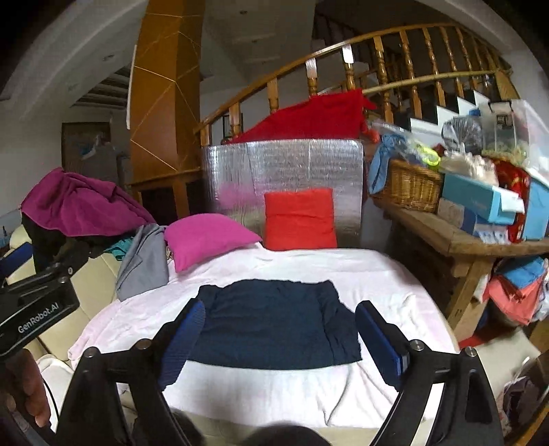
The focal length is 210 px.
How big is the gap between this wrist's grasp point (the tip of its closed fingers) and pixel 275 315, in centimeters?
44.0

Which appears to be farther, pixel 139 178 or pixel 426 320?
pixel 139 178

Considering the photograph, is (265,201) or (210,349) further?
(265,201)

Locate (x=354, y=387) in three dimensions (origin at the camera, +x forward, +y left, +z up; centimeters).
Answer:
(36.9, -17.1, -32.7)

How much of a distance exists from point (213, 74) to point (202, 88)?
0.473 metres

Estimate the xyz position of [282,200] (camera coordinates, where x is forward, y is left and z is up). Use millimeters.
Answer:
(1236, -27, 243)

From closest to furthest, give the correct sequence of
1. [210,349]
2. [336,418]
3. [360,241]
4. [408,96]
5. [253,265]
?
[336,418]
[210,349]
[253,265]
[360,241]
[408,96]

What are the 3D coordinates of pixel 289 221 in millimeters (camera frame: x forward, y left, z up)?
(1175, -62, 114)

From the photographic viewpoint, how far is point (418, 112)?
102.9 cm

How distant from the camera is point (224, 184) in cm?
129.1

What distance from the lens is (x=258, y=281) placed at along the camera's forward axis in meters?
0.671

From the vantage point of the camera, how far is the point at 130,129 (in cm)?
96.1

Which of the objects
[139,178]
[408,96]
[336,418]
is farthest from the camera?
[408,96]

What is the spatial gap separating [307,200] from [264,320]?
2.784 feet

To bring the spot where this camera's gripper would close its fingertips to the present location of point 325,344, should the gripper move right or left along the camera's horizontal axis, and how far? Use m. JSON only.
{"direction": "right", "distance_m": 0.108}

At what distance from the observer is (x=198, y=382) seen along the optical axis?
0.399 m

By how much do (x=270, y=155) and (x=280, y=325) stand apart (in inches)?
39.48

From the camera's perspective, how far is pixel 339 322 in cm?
49.6

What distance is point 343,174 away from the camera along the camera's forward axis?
1180 mm

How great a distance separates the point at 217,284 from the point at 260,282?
0.246 metres

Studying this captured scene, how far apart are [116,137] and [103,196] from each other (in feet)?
15.280

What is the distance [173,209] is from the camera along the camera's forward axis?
115.9 cm

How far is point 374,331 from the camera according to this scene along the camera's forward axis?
8.7cm

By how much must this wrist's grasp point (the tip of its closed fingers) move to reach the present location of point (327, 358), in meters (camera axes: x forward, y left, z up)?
(0.282, -0.110, -0.226)

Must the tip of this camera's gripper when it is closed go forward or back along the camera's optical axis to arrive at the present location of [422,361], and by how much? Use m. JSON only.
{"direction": "back", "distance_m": 0.071}

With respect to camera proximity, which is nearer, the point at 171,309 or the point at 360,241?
the point at 171,309

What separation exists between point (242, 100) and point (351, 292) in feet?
4.211
